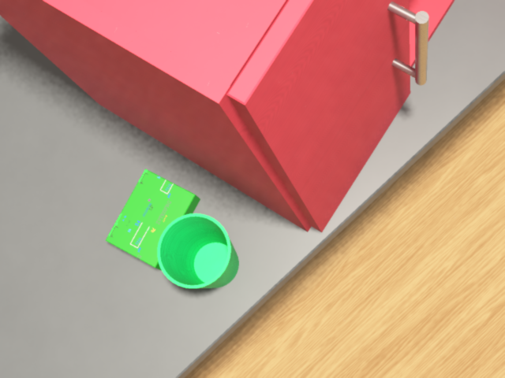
From the box at column 150, row 216 to the cup at column 197, row 253 it is 69mm.
In camera coordinates, the cup at column 197, row 253 has a depth of 1032mm.
Measured from the camera, the box at column 150, row 216 is 1027mm away.
In this image, the depth of the point at column 247, row 4 is roughly 569mm.
